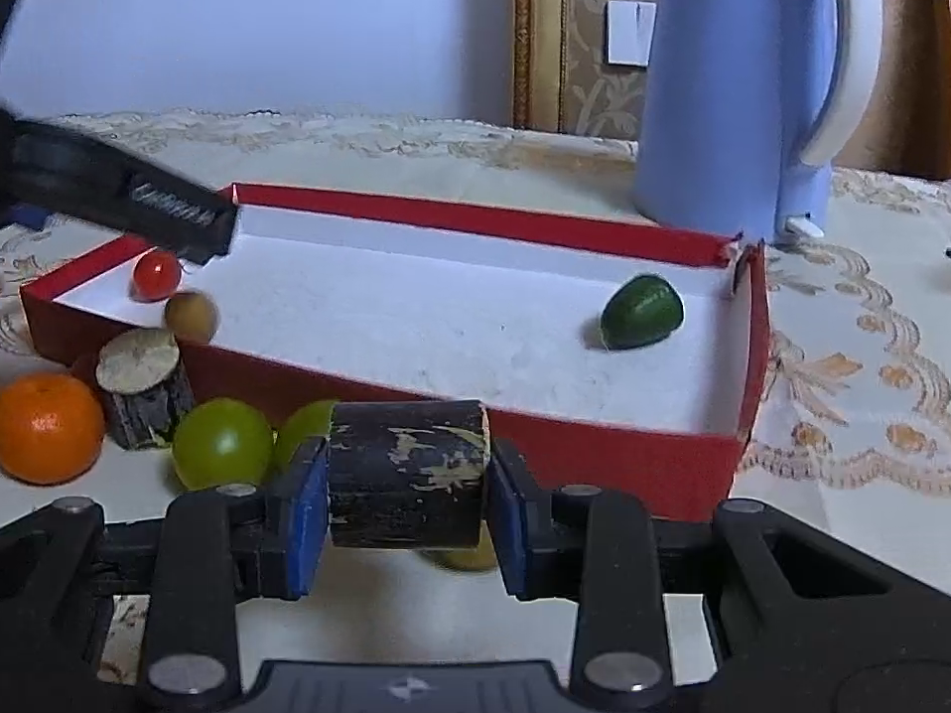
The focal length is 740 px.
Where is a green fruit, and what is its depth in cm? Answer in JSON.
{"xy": [640, 313], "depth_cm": 31.8}
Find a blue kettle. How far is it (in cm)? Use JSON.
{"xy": [743, 63], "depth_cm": 42.9}
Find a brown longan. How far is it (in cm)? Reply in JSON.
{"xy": [192, 313], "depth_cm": 31.8}
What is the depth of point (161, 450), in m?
0.26
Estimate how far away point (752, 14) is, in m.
0.42
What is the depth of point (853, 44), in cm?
35.9
